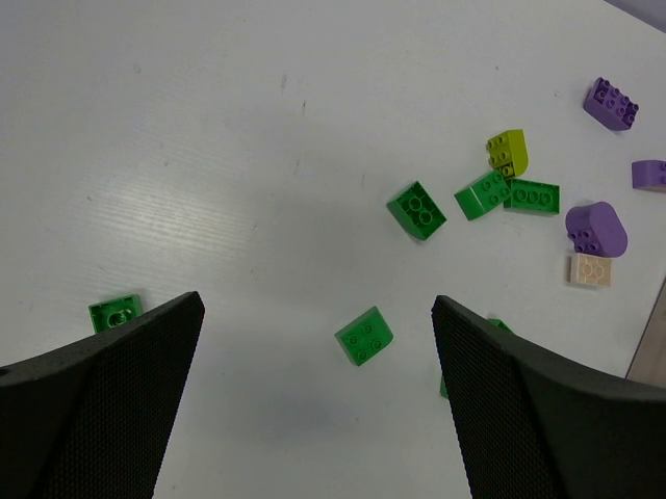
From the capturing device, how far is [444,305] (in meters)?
0.136

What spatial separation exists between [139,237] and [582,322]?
456mm

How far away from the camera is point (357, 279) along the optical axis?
0.375 meters

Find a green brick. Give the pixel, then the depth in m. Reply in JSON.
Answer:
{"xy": [364, 335], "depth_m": 0.356}

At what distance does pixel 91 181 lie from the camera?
0.319 m

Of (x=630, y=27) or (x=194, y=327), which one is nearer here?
(x=194, y=327)

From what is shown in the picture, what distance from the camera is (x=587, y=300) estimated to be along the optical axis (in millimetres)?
450

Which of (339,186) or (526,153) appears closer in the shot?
(339,186)

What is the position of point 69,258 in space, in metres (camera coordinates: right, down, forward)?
(-0.202, 0.005, 0.311)

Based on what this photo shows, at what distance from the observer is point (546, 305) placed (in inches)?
17.08

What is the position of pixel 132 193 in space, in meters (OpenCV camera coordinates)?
(-0.161, -0.047, 0.327)

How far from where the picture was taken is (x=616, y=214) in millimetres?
430

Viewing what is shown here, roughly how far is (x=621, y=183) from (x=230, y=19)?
18.36 inches

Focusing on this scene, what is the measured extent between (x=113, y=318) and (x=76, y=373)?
0.255 meters

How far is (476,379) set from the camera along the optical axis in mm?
106

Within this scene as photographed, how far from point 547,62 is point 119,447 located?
534mm

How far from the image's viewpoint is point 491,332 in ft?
0.349

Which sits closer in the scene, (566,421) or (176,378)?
(566,421)
